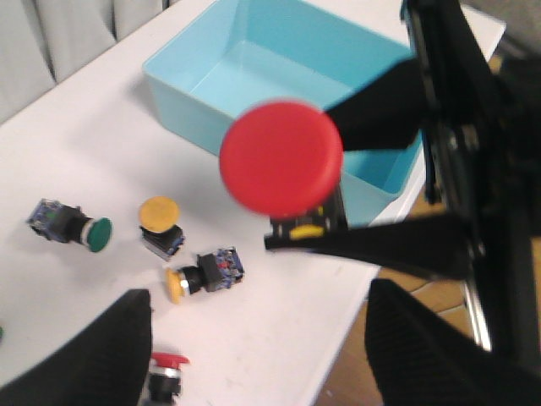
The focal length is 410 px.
To grasp the red cap at column 281, row 152, the gripper must open about 4.5 cm.
A gripper closing on the yellow button at column 158, row 211 needs an opening of about 3.8 cm.
The length of the green button at column 98, row 237 is about 3.5 cm.
Measured in 3D, the distance from the green button at column 98, row 237 to the box at column 248, row 52 is 34.6 cm.
